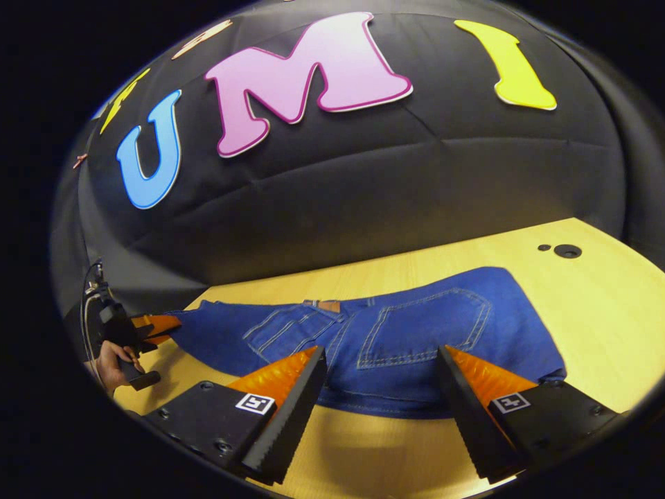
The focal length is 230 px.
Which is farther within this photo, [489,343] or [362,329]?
[362,329]

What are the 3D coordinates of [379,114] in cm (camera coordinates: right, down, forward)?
(6.6, -26.2, 30.6)

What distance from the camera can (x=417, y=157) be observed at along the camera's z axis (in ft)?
1.103

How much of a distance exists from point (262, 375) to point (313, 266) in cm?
41.1

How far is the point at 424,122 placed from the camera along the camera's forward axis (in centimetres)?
29.7

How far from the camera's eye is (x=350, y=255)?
0.476 m

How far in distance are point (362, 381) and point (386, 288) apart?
8.12 inches

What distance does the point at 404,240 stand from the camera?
0.434 meters

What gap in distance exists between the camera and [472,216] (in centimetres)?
37.2

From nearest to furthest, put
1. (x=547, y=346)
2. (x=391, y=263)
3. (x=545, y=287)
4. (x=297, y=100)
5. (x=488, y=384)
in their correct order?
(x=488, y=384) → (x=547, y=346) → (x=545, y=287) → (x=297, y=100) → (x=391, y=263)

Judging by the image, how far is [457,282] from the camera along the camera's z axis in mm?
244

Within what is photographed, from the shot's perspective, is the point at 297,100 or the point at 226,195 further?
the point at 226,195

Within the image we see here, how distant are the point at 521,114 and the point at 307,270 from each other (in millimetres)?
609

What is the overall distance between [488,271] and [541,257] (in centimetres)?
14.9

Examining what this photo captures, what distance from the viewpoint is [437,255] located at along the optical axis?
39.9 cm

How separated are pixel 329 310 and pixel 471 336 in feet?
0.649

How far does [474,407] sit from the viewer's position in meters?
0.054

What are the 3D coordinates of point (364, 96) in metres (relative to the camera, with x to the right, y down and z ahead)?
(0.038, -0.294, 0.290)

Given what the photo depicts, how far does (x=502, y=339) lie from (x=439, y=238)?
31.0 centimetres

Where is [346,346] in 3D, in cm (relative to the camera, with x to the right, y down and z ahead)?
(1.1, 11.6, 21.5)

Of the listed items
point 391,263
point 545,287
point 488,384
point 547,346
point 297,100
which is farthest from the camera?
point 391,263

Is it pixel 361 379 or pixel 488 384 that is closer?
pixel 488 384

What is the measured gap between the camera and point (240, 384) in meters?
0.088
